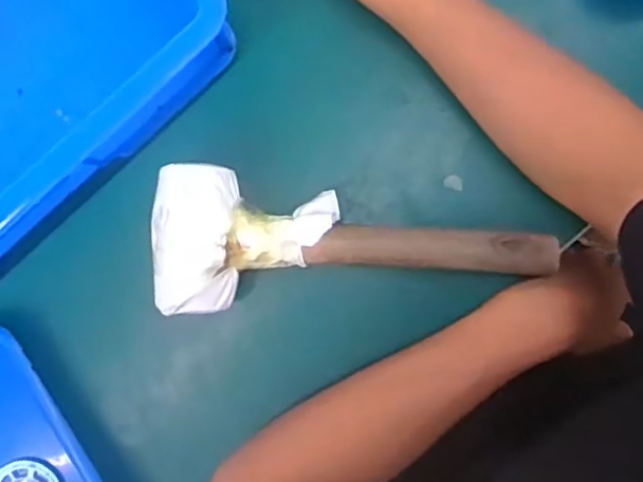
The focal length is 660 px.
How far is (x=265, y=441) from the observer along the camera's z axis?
0.463 m

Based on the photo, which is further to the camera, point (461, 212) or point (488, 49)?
point (461, 212)

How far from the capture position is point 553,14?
0.486 m

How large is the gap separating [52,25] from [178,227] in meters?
0.199

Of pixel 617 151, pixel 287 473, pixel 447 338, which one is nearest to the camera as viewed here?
pixel 617 151

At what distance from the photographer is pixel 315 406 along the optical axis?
47.6 centimetres

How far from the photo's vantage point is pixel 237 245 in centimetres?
45.2

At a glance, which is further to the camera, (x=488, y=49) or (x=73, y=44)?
(x=73, y=44)

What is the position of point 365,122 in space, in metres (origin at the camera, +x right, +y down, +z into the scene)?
(0.033, -0.089, 0.489)

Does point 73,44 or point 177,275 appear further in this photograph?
point 73,44

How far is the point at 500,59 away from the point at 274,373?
0.918ft

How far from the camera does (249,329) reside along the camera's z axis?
0.506 metres

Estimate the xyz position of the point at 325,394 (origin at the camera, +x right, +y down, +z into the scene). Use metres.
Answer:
(0.003, 0.114, 0.486)

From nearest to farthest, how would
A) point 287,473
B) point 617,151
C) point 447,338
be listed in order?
point 617,151 → point 287,473 → point 447,338

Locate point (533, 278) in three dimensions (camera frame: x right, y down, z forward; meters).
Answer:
(0.154, 0.027, 0.478)

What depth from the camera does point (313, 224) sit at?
1.473ft

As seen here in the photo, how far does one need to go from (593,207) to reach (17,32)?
17.47 inches

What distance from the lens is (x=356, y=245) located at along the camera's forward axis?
18.15 inches

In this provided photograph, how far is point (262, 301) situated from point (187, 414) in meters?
0.104

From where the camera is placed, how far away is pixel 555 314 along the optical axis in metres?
0.447

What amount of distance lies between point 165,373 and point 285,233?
0.152m

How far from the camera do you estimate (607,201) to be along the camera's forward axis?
42.1cm

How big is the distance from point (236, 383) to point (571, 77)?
0.321m
